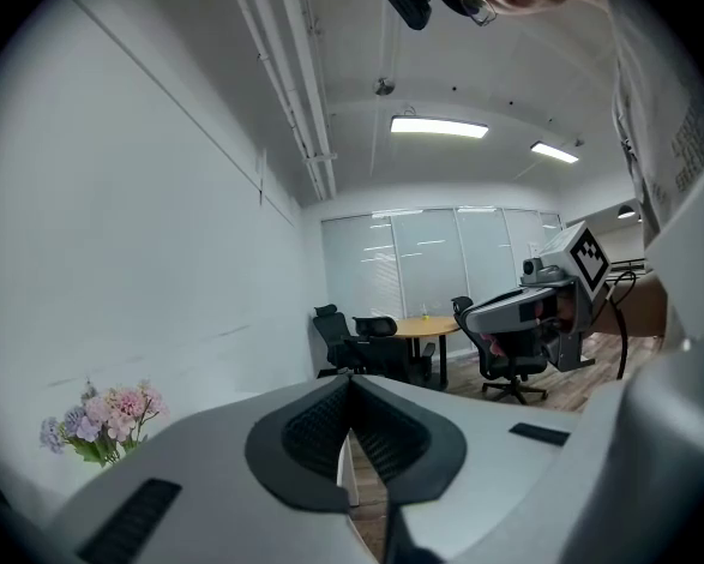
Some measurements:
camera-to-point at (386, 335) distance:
1.22 m
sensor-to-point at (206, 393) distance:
0.58 m
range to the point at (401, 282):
2.63 m
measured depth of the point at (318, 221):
2.69 m
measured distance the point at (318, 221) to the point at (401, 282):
1.57 m
